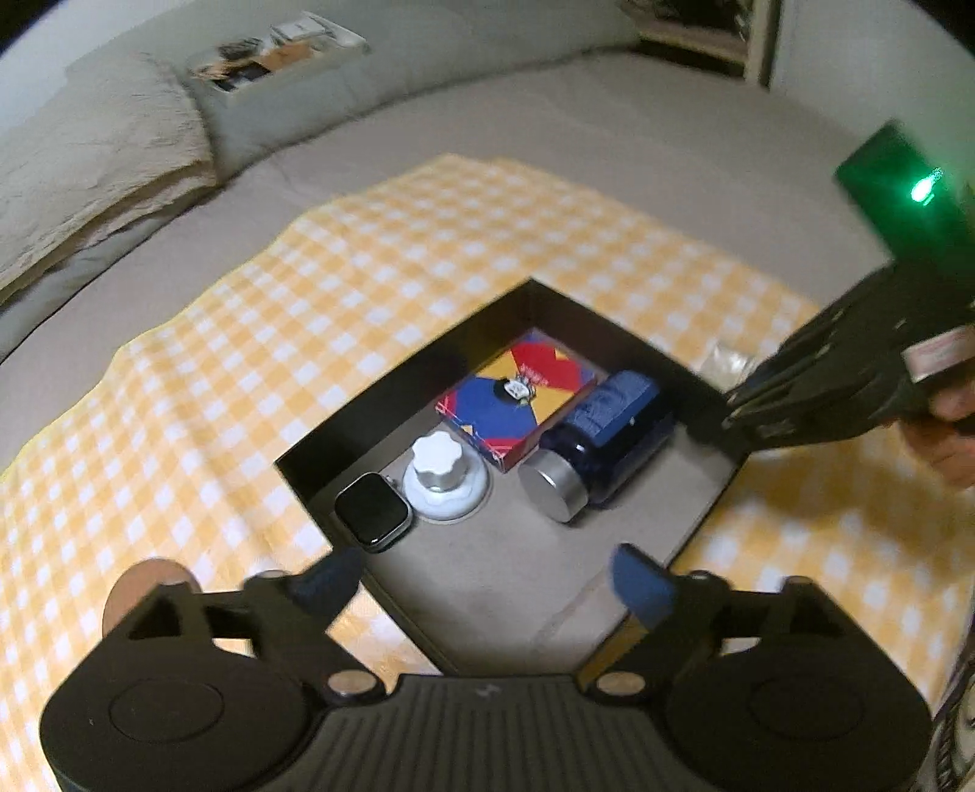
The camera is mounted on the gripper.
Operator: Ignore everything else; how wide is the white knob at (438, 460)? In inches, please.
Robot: 1.1 in
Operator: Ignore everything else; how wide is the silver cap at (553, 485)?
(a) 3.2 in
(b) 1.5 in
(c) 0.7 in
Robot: b
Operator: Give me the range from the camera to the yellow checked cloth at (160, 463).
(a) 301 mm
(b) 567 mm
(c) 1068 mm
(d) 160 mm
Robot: a
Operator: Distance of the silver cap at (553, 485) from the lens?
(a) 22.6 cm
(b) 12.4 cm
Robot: a
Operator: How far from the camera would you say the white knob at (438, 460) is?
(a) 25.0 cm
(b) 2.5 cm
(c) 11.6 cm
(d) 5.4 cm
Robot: a
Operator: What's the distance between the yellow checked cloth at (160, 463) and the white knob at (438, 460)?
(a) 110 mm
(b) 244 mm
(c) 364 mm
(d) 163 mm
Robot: b
